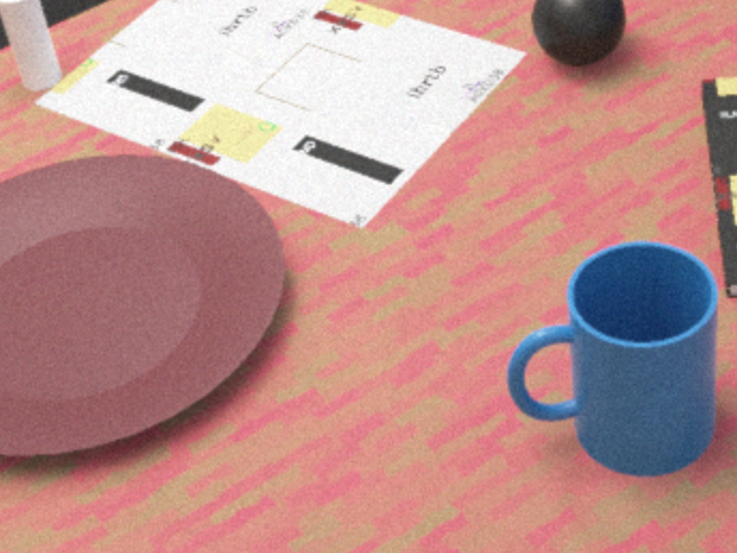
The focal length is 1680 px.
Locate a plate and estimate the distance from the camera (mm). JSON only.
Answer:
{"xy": [73, 305], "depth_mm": 1070}

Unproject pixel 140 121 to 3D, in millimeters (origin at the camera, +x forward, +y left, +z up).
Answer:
(1207, 164, 112)

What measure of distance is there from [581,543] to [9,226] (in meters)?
0.456

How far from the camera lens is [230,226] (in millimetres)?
1092

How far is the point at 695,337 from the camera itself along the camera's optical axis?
856mm

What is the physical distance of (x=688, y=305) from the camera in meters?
0.917

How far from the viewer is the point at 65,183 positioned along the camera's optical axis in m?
1.142

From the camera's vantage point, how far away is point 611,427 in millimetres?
902

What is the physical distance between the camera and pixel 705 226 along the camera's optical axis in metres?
1.057

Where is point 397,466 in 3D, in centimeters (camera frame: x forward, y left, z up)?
(94.8, -1.6, -10.7)

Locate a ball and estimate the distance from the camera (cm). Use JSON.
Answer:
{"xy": [579, 18], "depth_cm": 114.4}

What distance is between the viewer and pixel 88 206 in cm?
113.1

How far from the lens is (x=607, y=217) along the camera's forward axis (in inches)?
42.30
